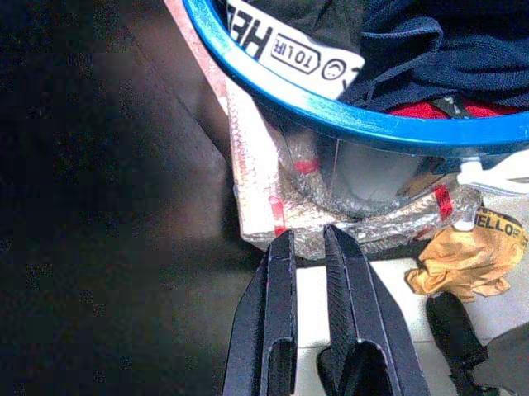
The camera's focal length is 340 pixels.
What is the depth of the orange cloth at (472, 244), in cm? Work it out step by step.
True span ≈ 16.2 cm
Edges: (453, 292), (487, 210)
Apparent span = √((487 - 453)² + (292 - 210)²) = 89 px
Distance = focal length × true span / apparent span = 340 × 16.2 / 89 = 61.9 cm
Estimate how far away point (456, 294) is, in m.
0.616
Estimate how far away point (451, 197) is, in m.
0.437
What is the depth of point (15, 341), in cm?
14.1
